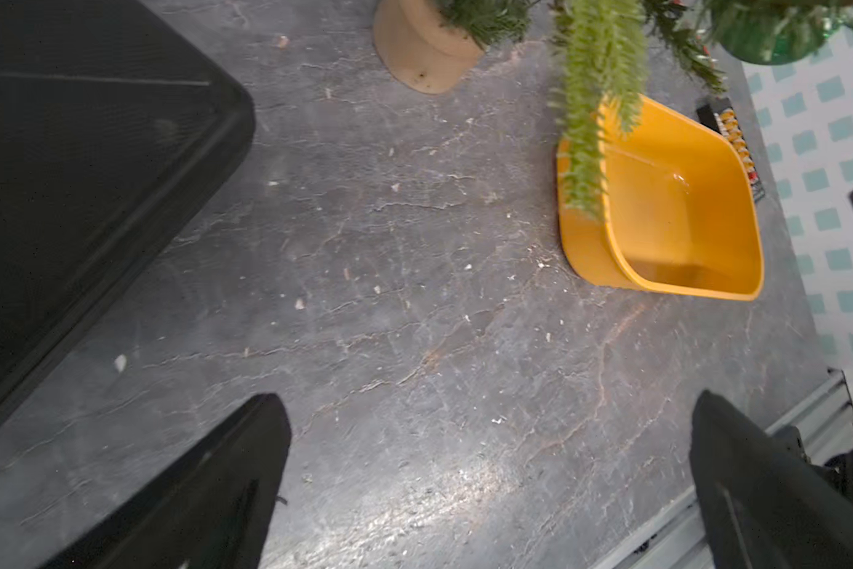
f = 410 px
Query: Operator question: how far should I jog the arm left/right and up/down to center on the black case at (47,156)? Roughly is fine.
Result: Left 15 cm, then up 4 cm.
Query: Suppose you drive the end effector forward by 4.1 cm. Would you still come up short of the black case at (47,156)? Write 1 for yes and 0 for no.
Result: 1
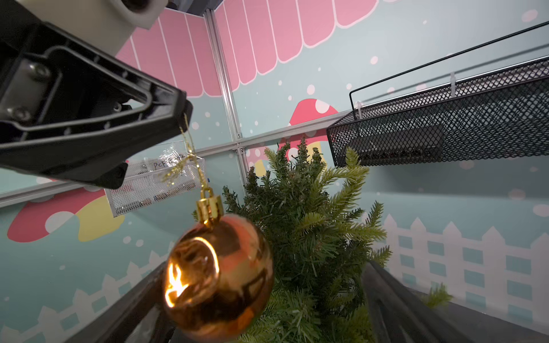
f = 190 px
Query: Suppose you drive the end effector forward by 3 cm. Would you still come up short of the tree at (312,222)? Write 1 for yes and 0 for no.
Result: 1
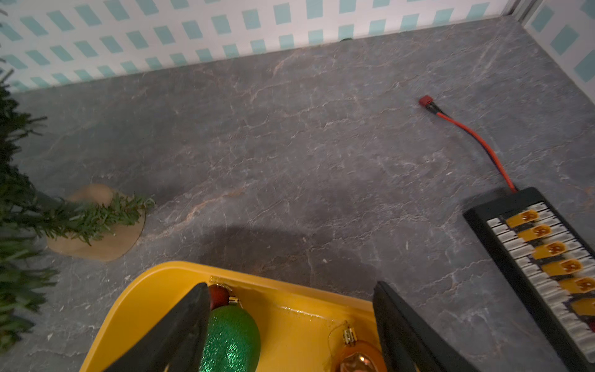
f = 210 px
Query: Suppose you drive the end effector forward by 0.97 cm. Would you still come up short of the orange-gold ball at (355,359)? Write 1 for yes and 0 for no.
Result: 1
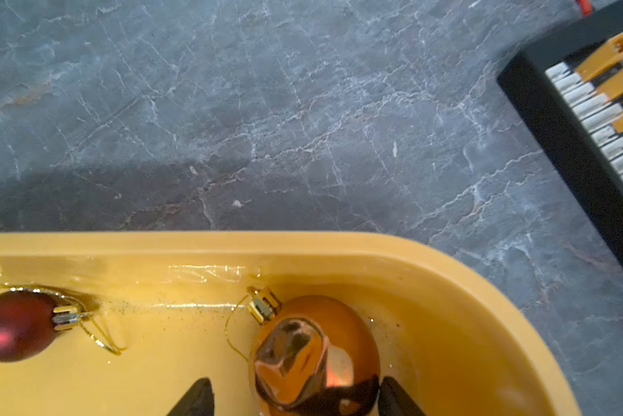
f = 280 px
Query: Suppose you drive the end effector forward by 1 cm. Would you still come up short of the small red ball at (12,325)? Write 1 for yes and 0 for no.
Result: 1
